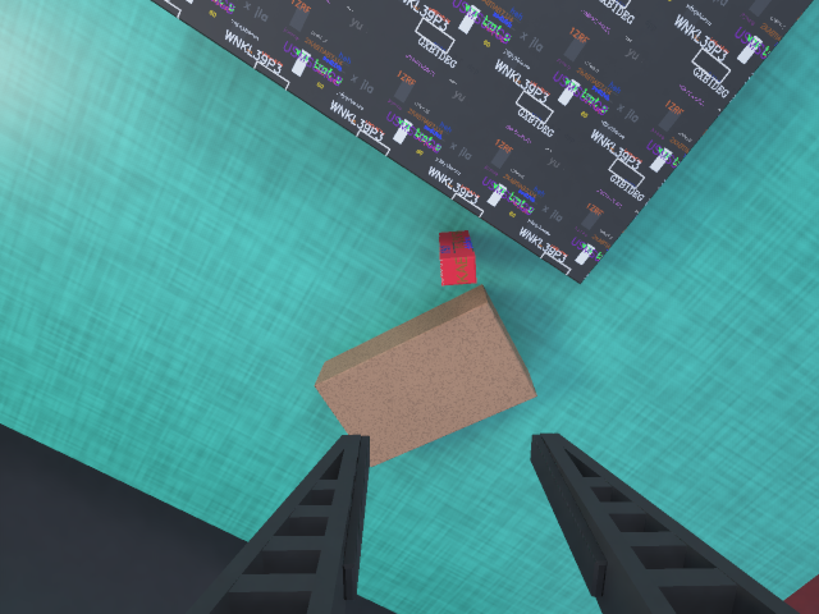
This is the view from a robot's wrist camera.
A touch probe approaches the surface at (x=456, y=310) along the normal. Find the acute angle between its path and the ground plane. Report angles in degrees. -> 1 degree
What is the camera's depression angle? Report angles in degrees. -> 68 degrees
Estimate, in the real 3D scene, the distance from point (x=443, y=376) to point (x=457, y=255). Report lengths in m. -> 0.083 m
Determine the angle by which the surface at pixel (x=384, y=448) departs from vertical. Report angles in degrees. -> 90 degrees
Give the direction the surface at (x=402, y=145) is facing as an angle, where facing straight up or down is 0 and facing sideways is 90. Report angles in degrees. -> 0 degrees
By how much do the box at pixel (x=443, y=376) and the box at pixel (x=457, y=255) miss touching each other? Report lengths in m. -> 0.021 m
